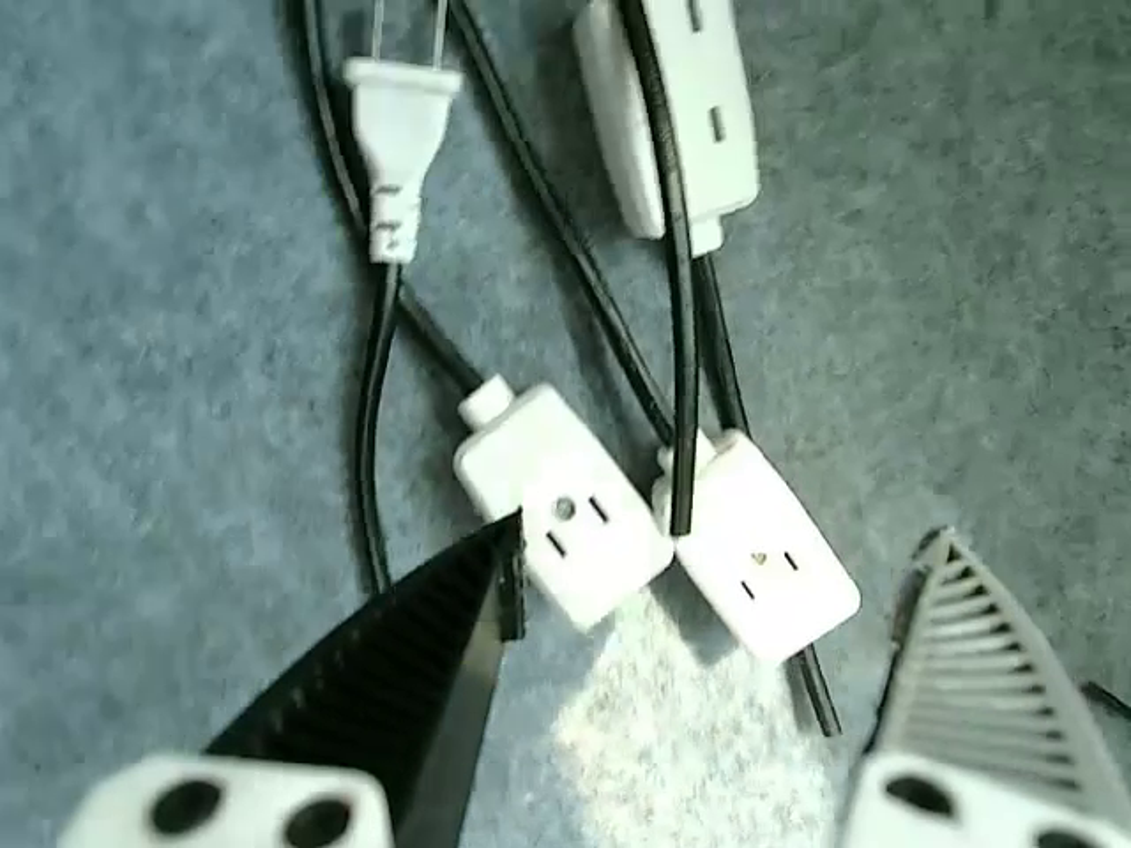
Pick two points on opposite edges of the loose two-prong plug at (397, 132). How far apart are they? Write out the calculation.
Real span: about 1.8 cm
Edge pixels: (353, 121), (440, 144)
Span in pixels = sqrt((440 - 353)^2 + (144 - 121)^2) = 90 px
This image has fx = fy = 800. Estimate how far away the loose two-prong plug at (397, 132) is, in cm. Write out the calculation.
Depth = focal length * real span / span in pixels = 800 * 1.8 / 90 = 16.0 cm
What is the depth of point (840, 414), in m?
0.210
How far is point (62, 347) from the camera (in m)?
0.179
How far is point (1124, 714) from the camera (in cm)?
24.4
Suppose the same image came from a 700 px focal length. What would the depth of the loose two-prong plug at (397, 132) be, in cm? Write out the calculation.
Depth = focal length * real span / span in pixels = 700 * 1.8 / 90 = 14.0 cm
